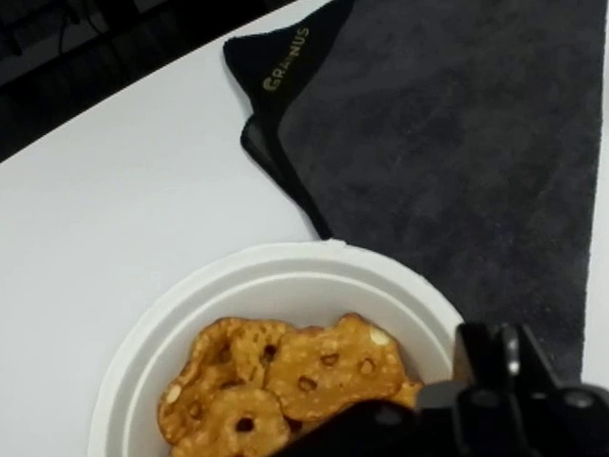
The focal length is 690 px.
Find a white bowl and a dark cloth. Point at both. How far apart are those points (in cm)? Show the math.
White bowl: pixel (304, 282), depth ≈ 29.7 cm
Dark cloth: pixel (421, 131), depth ≈ 37.2 cm
Offset across the image ≈ 10.0 cm
Depth offset = 37.2 − 29.7 = 7.5 cm
Straight-line distance = √(offset across the image² + depth offset²) = √(10.0² + 7.5²) = 12.5 cm
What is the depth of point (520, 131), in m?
0.36
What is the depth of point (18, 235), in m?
0.38
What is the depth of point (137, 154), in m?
0.39
